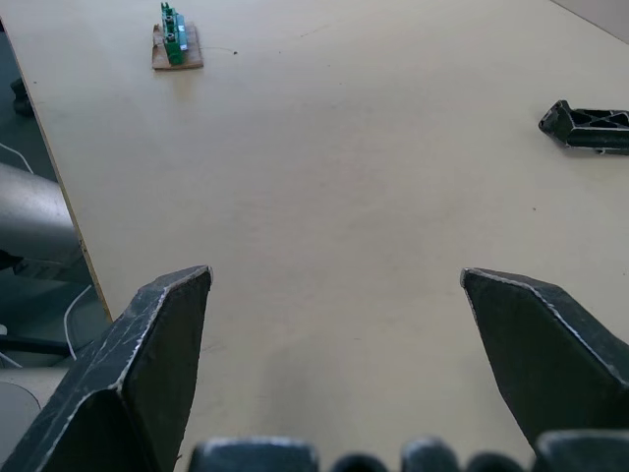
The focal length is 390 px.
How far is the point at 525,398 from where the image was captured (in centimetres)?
7.9

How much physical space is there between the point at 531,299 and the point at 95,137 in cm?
22.0

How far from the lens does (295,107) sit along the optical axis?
227mm

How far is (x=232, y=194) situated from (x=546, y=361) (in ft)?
0.495

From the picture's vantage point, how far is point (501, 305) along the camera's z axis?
0.086 metres

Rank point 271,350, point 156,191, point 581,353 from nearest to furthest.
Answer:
point 581,353 < point 271,350 < point 156,191

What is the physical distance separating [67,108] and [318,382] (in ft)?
0.687

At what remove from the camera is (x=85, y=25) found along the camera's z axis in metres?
0.271

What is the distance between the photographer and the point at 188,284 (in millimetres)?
86

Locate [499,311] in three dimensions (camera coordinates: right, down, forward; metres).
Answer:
(0.043, 0.017, 0.087)

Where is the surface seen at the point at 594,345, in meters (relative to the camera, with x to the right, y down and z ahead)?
(0.046, 0.018, 0.063)

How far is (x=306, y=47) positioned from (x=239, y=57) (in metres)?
0.046

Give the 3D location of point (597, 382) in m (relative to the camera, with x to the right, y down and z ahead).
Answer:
(0.045, 0.023, 0.061)

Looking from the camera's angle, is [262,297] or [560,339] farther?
[262,297]

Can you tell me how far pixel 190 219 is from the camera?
0.180 m

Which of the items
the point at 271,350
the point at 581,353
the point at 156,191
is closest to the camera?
the point at 581,353

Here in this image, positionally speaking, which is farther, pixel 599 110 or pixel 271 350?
pixel 599 110

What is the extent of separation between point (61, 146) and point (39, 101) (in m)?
0.045

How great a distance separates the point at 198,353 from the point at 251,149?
13.8 cm

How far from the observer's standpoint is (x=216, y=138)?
211 millimetres

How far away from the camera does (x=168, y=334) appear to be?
7.2 cm

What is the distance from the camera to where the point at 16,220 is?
359 millimetres

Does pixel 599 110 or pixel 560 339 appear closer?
pixel 560 339
